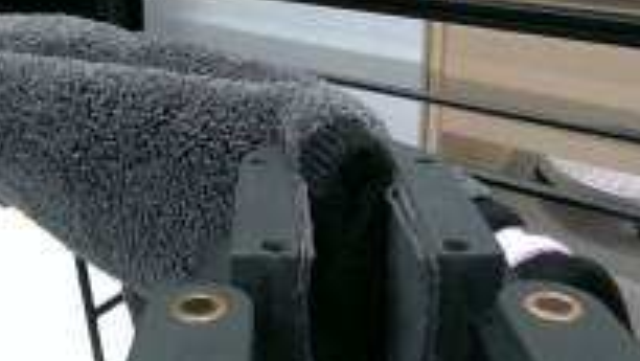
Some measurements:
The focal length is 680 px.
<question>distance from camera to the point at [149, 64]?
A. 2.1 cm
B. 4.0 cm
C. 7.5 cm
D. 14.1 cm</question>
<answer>D</answer>
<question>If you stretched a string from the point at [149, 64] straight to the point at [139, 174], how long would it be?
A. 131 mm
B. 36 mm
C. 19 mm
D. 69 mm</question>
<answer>B</answer>
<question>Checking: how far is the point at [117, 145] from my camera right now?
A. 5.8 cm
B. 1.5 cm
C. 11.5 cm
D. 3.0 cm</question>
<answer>C</answer>
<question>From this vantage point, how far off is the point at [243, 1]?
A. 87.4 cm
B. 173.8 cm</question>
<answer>B</answer>
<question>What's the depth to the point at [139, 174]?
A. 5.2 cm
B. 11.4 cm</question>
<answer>B</answer>
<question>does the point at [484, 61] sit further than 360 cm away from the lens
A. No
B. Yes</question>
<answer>A</answer>
